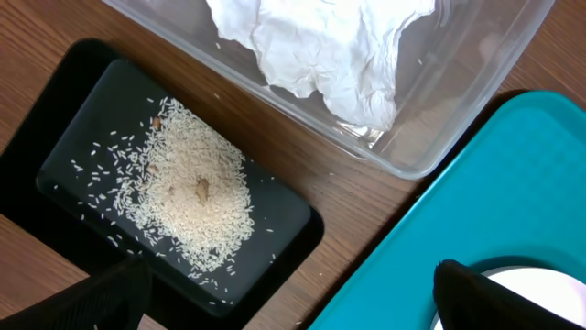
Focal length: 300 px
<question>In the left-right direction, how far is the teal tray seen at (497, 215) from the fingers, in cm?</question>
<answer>21.1 to the right</answer>
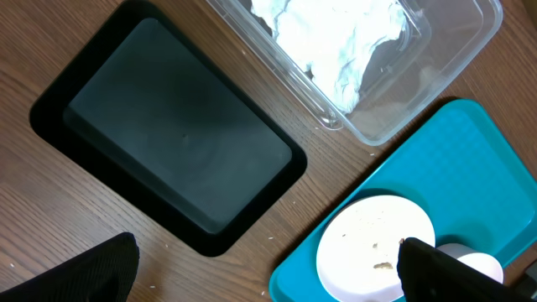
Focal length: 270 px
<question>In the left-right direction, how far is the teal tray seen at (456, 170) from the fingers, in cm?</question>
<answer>28.5 to the right</answer>
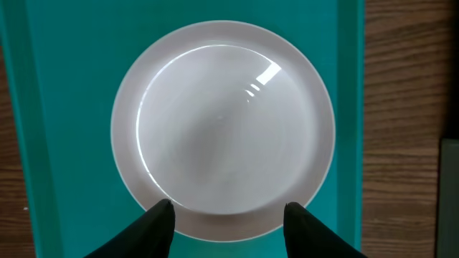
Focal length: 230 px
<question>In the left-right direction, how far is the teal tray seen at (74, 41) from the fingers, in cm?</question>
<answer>14.2 to the left</answer>
